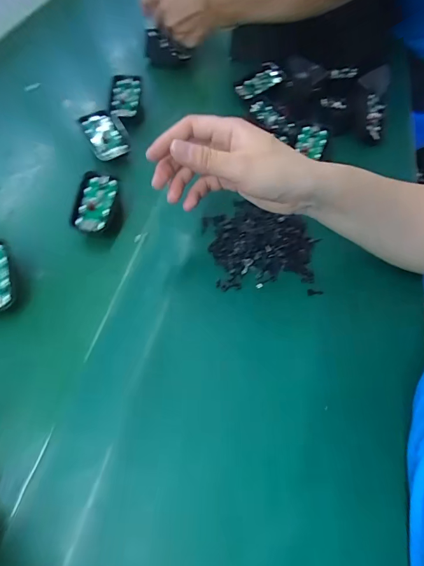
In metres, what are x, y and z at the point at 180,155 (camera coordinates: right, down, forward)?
(-0.024, -0.098, 0.274)

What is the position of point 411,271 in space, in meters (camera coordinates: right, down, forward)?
(0.198, -0.011, 0.353)

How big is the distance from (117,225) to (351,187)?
275 millimetres

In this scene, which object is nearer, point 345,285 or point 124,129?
point 345,285

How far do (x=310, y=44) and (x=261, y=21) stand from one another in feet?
0.316

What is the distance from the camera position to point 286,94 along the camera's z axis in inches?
19.26

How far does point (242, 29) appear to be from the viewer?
510 millimetres

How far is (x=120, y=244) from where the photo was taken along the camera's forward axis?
413 mm

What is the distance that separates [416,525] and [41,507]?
0.812 ft

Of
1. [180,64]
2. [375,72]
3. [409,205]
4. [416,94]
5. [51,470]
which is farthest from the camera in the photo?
[416,94]

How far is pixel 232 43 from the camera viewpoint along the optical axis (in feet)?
1.753

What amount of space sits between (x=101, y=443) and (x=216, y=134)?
265 millimetres

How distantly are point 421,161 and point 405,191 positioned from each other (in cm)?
52.2

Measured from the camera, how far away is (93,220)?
0.383m

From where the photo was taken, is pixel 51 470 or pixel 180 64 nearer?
pixel 51 470

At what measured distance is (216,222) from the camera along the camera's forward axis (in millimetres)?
405

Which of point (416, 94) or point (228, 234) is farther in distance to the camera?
point (416, 94)

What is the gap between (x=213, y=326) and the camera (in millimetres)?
359

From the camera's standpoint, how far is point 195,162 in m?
0.279

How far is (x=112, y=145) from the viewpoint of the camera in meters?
0.444

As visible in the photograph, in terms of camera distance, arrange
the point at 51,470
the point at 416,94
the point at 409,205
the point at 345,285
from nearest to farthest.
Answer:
the point at 51,470
the point at 409,205
the point at 345,285
the point at 416,94

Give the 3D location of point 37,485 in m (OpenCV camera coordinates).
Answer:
(-0.132, 0.153, 0.270)

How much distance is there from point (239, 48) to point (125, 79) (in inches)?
7.36
